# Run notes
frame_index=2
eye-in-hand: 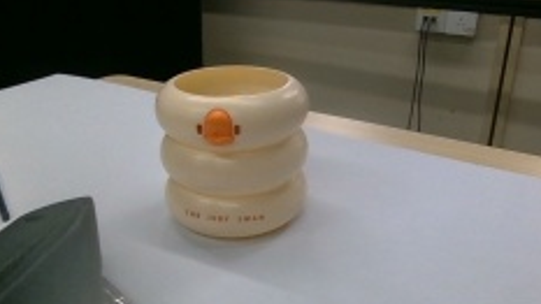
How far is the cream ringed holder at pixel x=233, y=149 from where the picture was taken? The cream ringed holder at pixel x=233, y=149 sits about 308 mm away.
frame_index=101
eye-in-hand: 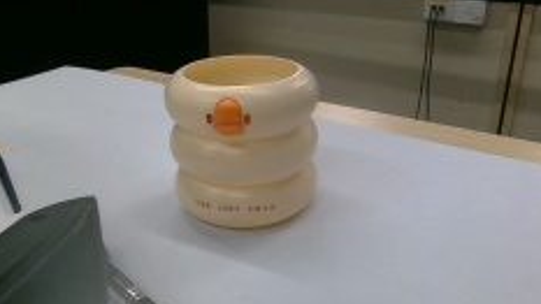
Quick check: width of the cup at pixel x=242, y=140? I'd put it at 97 mm.
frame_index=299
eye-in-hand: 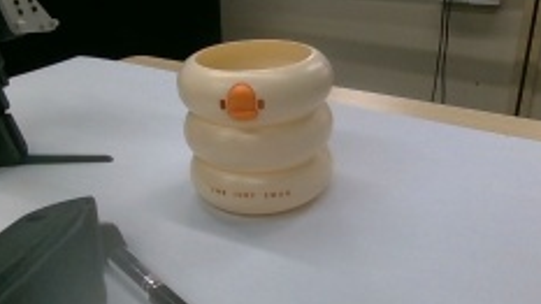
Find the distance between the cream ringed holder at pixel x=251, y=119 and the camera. About 298 mm.
